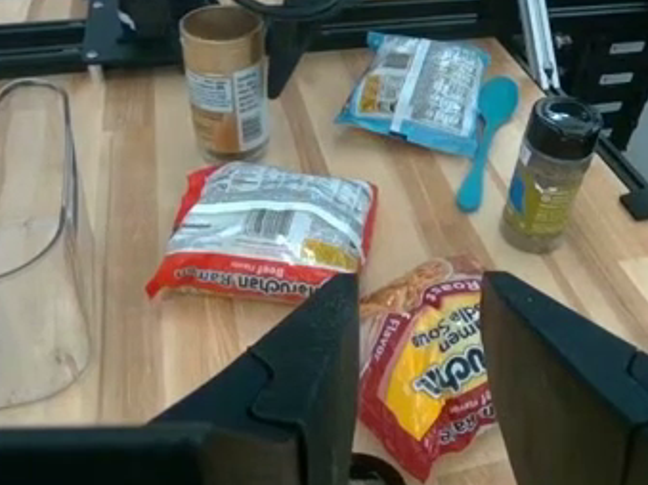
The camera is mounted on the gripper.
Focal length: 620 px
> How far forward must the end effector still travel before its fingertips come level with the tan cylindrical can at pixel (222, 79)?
It's 0.341 m.
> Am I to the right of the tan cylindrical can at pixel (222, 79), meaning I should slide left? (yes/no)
Yes.
